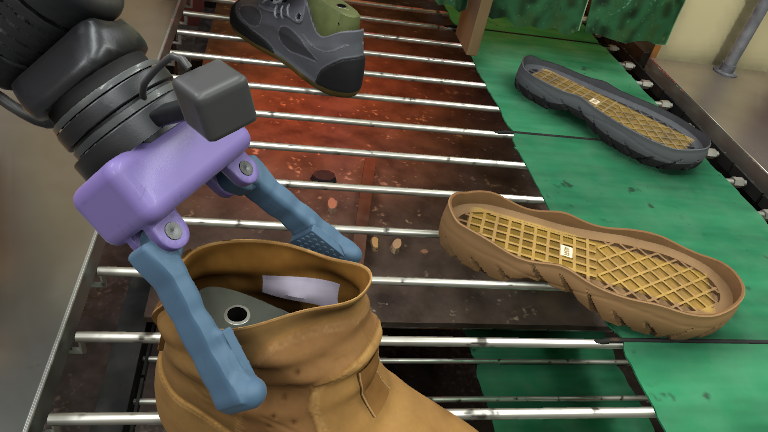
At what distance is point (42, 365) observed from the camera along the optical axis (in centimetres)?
41.6

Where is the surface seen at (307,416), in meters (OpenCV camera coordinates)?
(-0.043, 0.112, 0.337)

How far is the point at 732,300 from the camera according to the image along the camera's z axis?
1.906ft

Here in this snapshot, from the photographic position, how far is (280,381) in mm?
326

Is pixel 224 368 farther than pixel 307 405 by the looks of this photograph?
No

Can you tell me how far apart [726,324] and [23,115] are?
62.1cm

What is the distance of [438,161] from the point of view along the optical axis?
750 mm

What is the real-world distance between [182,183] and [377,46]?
1511 mm

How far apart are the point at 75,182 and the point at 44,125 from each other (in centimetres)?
28.1

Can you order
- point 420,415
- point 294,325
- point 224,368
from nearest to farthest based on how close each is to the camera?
point 224,368 < point 294,325 < point 420,415

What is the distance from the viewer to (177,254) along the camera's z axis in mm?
293

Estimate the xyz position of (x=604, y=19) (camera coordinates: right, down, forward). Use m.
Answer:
(0.364, -0.324, 0.997)

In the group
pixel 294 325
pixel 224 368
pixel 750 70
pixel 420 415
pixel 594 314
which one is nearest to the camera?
pixel 224 368

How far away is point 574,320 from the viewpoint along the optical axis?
39.83 inches

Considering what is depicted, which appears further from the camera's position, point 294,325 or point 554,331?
point 554,331

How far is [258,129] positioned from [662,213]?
84.1cm

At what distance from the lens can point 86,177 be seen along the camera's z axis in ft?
0.96

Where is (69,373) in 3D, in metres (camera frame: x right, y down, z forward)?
(-0.644, 0.322, 1.238)

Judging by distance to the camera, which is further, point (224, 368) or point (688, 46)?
point (688, 46)

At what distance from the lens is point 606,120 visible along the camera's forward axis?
0.83 meters

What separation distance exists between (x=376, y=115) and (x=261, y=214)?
18.15 inches

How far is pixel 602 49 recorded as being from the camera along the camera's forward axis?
1137 millimetres

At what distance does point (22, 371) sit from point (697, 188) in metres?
0.78
